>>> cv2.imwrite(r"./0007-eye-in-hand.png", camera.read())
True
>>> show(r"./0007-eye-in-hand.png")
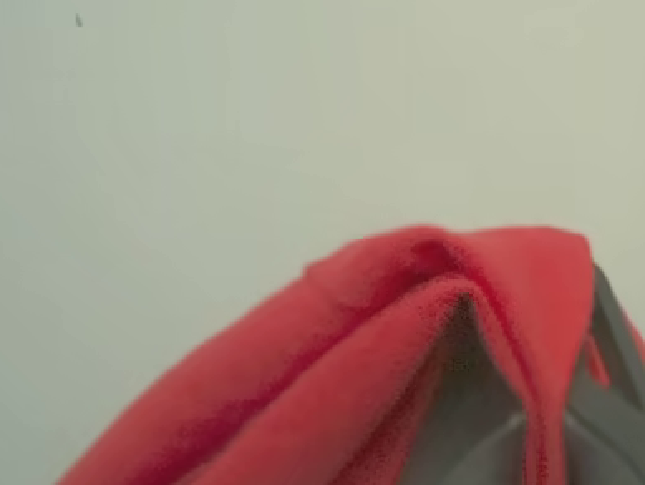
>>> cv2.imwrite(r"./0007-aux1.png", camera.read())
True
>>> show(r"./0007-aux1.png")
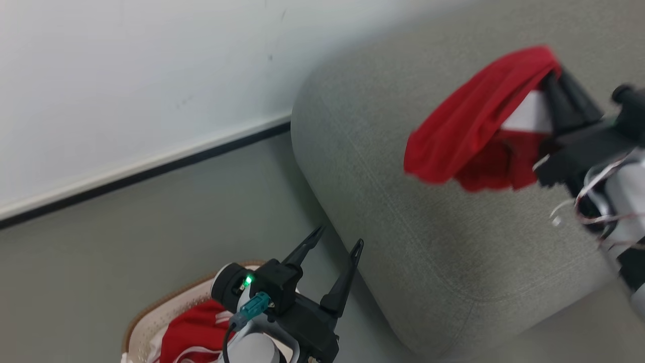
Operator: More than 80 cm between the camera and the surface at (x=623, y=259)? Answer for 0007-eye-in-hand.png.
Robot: nope
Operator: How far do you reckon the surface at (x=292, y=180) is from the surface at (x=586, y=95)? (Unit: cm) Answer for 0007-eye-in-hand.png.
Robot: My estimate is 21.4 cm.
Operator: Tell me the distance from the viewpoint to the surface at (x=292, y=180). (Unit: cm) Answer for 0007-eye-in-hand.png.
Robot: It's roughly 59.9 cm from the lens.
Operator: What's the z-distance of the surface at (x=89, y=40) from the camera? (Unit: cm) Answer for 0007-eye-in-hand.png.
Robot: Its depth is about 59.5 cm.
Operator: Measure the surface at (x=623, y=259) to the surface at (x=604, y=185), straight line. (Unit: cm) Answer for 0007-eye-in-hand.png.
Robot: Roughly 5.9 cm.
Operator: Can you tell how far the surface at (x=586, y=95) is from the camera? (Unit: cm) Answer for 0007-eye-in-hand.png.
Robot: Its depth is about 53.8 cm.
